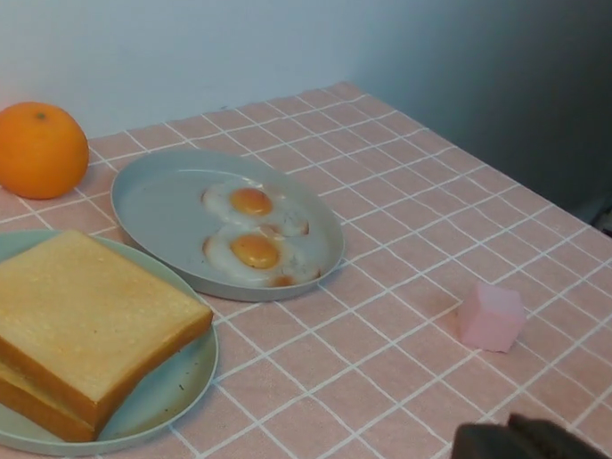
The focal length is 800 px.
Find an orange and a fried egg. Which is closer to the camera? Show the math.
Orange: pixel (35, 144), depth ≈ 62.8 cm
Fried egg: pixel (241, 200), depth ≈ 73.8 cm
Depths: 62.8 < 73.8
Closer to the camera: orange
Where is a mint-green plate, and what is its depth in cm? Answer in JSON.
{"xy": [170, 389], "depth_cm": 54.2}
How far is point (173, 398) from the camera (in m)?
0.536
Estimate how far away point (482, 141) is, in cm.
130.9
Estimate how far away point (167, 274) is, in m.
0.603
